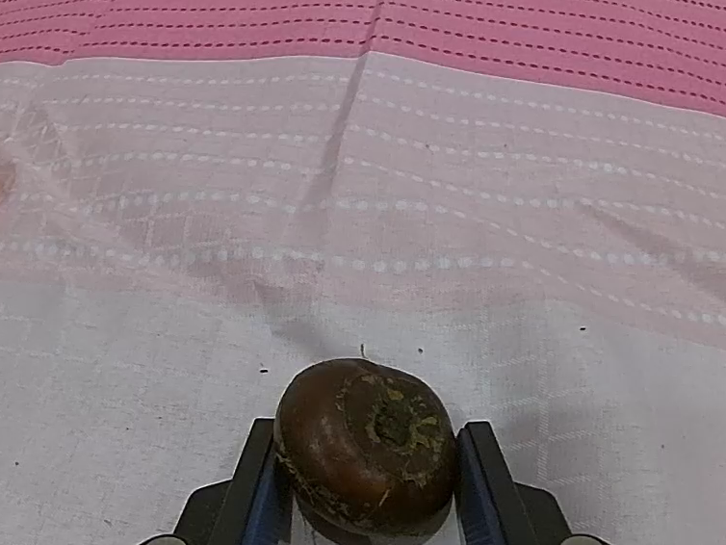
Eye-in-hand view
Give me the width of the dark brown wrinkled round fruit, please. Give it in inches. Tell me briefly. My estimate is 1.2 inches.
